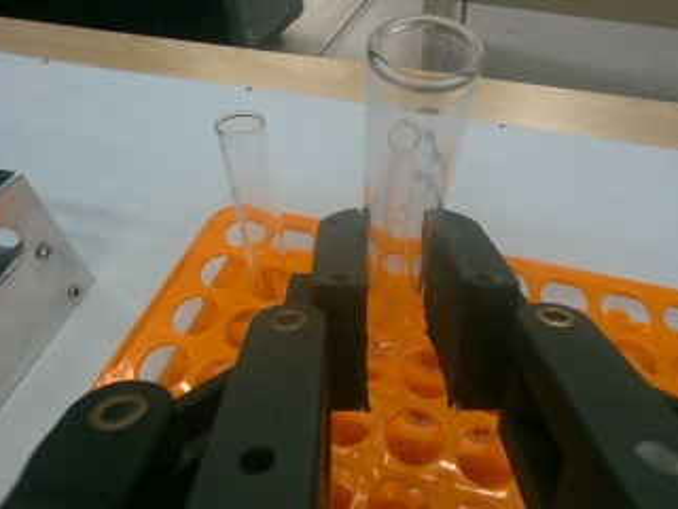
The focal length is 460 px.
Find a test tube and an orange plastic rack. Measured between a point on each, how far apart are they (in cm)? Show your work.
Test tube: at (242, 138), depth ≈ 14.0 cm
Orange plastic rack: at (420, 457), depth ≈ 14.2 cm
Offset across the image ≈ 11.2 cm
Depth offset = 14.2 - 14.0 = 0.2 cm
Straight-line distance = sqrt(offset across the image^2 + depth offset^2) = sqrt(11.2^2 + 0.2^2) = 11.2 cm
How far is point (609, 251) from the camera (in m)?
0.26
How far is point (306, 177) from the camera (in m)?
0.30
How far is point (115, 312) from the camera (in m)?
0.23
